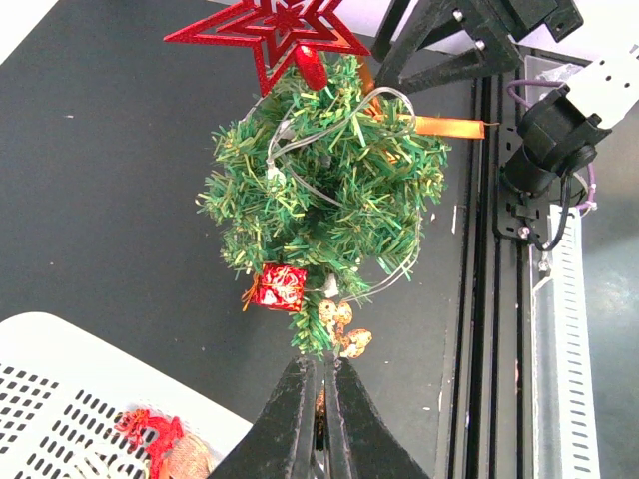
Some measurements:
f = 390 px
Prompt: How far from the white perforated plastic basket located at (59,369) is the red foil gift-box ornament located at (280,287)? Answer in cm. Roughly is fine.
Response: Roughly 25 centimeters

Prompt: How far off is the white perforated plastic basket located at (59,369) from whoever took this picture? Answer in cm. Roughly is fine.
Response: Roughly 37 centimeters

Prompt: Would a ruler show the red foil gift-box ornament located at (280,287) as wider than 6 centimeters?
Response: Nope

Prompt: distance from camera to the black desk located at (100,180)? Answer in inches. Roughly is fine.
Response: Roughly 20 inches

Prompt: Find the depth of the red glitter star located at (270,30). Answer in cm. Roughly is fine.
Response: Roughly 16 centimeters

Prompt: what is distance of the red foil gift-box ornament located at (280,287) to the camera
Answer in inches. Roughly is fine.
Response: Roughly 12 inches

